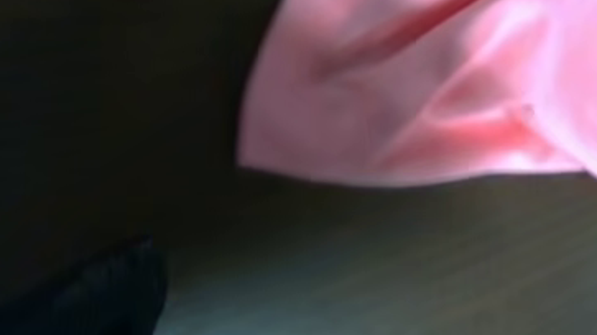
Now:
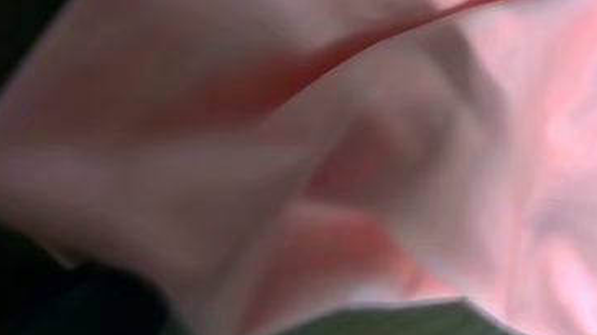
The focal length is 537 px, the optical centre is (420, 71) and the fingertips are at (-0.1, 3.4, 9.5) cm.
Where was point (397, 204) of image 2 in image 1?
[523, 100]
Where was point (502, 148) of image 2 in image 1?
out of view
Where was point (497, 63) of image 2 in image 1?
out of view
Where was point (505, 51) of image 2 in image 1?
out of view
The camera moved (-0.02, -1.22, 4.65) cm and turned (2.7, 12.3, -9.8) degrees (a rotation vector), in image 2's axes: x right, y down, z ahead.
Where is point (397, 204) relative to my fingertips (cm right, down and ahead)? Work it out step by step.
Match in image 1: (523, 100)
Lens distortion: small
With the camera's turn undone = (523, 100) rotated by (-2.7, -12.3, 9.8) degrees = (399, 132)
Disparity in y = 132 − 204 = -72 px
Pixels from centre = 132 − 71 = 61 px
Depth = (focal length × move down − pixels from centre × move ahead) / disparity = (537 × (-1.22) − 61 × 4.65) / (-72) = (-655.14 − 283.65) / (-72) = -938.79 / (-72) = 13.0 cm
Right of the camera = (x − centre x) × depth / focal length = (397 − 420) × 13.0 / 537 = -0.6 cm
Down from the camera = (y − centre y) × depth / focal length = (204 − 71) × 13.0 / 537 = 3.2 cm
Offset = (right, down, depth) − fingertips = (-0.6, 3.2, 13.0) − (-0.1, 3.4, 9.5) = (-0.5, -0.2, 3.5) cm
Between the fingers? no
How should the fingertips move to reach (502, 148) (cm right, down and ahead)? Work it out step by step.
Match in image 1: out of view, so can't triangulate
Depth by eye ≈ 15.2 cm
Right of the camera = (x − centre x) × depth / focal length = (502 − 420) × 15.2 / 537 = 2.3 cm
Down from the camera = (y − centre y) × depth / focal length = (148 − 71) × 15.2 / 537 = 2.2 cm
Offset = (right, down, depth) − fingertips = (2.3, 2.2, 15.2) − (-0.1, 3.4, 9.5) = (2.4, -1.2, 5.7) cm
Between the fingers? no
